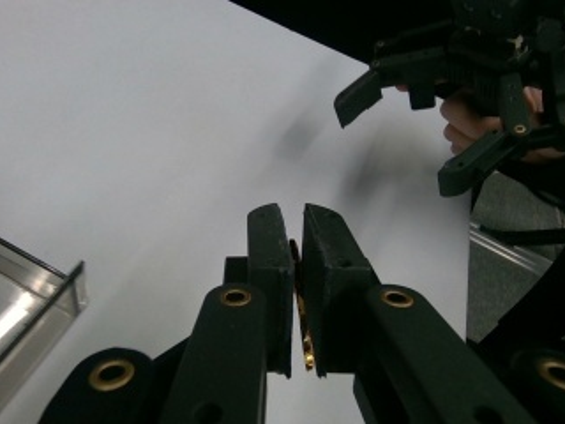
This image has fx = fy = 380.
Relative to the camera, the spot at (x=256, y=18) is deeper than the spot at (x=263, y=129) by 131 millimeters.
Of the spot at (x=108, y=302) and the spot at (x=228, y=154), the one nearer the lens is the spot at (x=108, y=302).
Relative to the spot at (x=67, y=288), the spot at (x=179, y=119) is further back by 205 millimeters.
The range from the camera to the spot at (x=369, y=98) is 284 millimeters.
